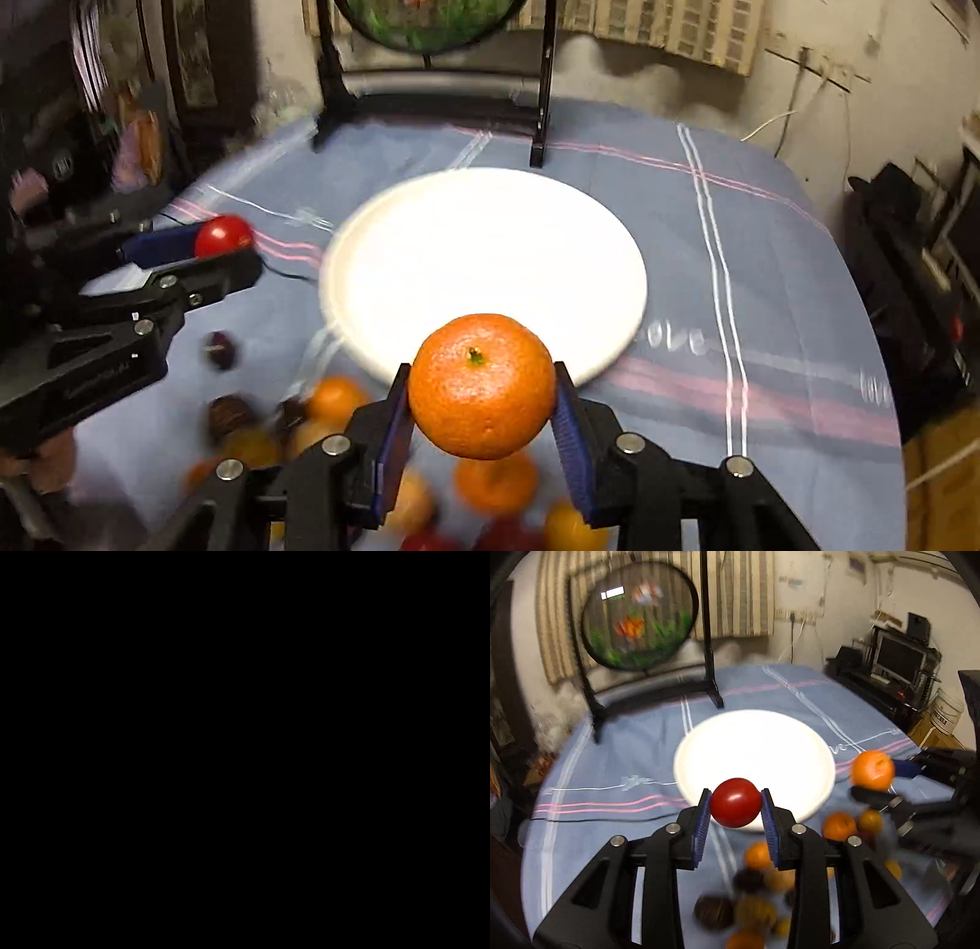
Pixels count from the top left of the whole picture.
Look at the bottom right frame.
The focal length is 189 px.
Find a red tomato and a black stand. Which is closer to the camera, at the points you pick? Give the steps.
Red tomato: at (735, 802), depth ≈ 10.2 cm
Black stand: at (637, 622), depth ≈ 32.6 cm
Depths: 10.2 < 32.6
Closer: red tomato
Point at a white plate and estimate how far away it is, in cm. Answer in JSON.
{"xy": [756, 746], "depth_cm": 34.4}
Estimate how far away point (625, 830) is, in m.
0.218
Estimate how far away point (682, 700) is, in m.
0.517
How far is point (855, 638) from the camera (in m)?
1.123
